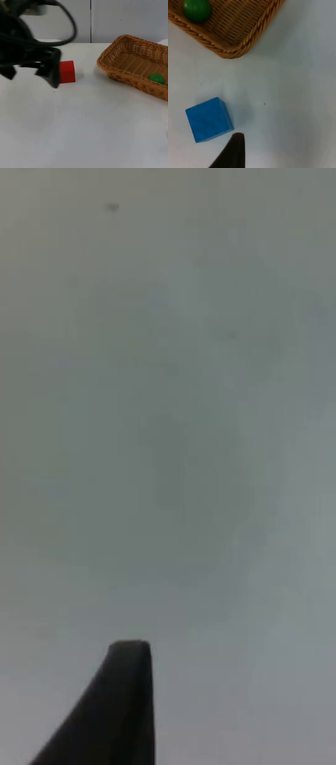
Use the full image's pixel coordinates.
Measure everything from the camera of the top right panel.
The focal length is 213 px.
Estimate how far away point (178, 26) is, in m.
0.319
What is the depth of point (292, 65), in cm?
35.9
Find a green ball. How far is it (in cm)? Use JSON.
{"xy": [196, 9], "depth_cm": 33.8}
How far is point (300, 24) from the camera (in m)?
0.373
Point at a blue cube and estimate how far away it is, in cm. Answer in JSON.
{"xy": [209, 119], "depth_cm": 30.1}
